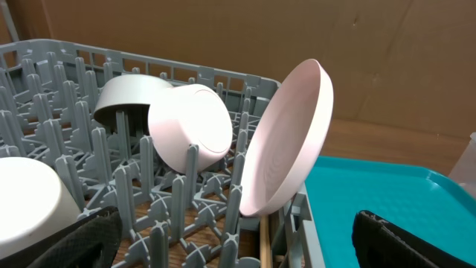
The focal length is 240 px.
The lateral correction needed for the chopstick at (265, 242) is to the right.
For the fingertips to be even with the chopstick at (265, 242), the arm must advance 4.2 in.
